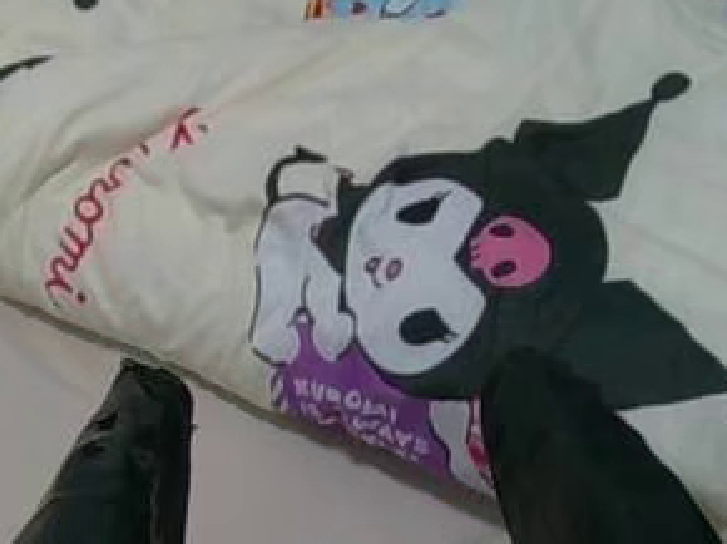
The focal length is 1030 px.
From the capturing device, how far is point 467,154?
52.5 cm

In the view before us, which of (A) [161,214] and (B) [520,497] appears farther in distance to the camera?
(A) [161,214]

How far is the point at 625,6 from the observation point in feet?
1.902

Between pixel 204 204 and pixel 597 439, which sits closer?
pixel 597 439

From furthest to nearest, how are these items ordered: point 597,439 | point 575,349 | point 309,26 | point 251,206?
point 309,26, point 251,206, point 575,349, point 597,439

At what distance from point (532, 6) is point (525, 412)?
0.541 metres

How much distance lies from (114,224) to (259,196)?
0.091 meters

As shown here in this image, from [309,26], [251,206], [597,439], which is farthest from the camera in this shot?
[309,26]

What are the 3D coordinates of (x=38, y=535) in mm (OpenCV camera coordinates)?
(-24, 20, 73)

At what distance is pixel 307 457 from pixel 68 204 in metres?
0.200

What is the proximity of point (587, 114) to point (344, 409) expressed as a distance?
0.195 m

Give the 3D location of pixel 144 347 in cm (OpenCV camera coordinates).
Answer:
(-12.2, 4.2, 55.8)

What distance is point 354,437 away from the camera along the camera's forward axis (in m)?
0.530

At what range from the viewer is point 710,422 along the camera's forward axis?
1.369ft

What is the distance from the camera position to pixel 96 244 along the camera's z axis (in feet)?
1.845

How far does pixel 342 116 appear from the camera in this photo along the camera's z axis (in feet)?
1.858

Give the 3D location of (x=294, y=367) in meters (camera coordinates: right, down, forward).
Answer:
(-0.034, 0.047, 0.498)

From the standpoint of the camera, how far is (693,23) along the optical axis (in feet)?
1.836

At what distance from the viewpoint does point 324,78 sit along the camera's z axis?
1.974ft

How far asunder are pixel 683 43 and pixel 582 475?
506 millimetres

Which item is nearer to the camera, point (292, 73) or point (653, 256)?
point (653, 256)

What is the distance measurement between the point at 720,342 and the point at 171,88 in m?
0.338

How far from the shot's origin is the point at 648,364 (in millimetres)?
434
